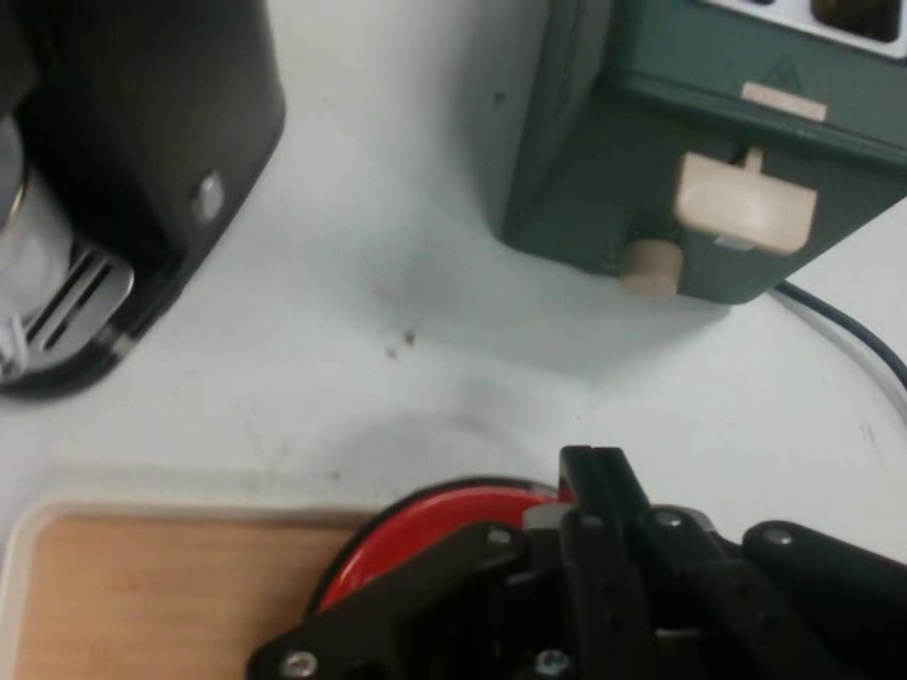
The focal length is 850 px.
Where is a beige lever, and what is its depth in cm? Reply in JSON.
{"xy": [739, 204], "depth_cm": 30.3}
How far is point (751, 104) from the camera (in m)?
0.298
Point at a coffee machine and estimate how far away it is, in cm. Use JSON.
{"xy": [143, 105], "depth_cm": 29.9}
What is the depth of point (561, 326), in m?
0.443
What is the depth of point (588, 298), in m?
0.449
